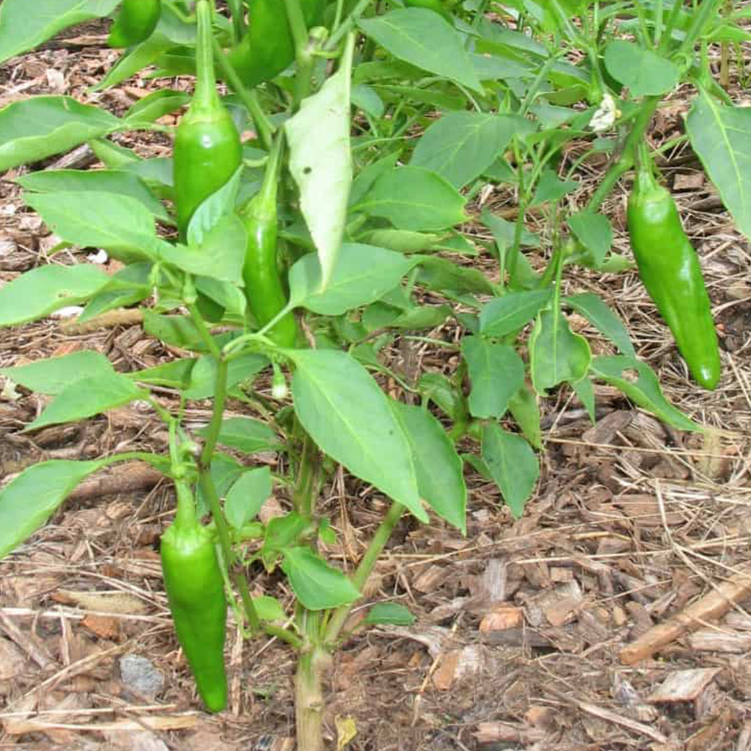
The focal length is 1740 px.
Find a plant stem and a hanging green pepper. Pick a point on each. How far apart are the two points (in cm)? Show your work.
Plant stem: at (366, 569), depth ≈ 87.2 cm
Hanging green pepper: at (673, 275), depth ≈ 83.8 cm
Offset across the image ≈ 20.8 cm
Depth offset = 87.2 − 83.8 = 3.4 cm
Straight-line distance = √(offset across the image² + depth offset²) = √(20.8² + 3.4²) = 21.1 cm
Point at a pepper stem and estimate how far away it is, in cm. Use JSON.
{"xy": [185, 506], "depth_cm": 73.7}
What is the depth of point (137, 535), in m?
1.013
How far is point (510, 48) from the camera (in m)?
0.850
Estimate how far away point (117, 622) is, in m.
0.952
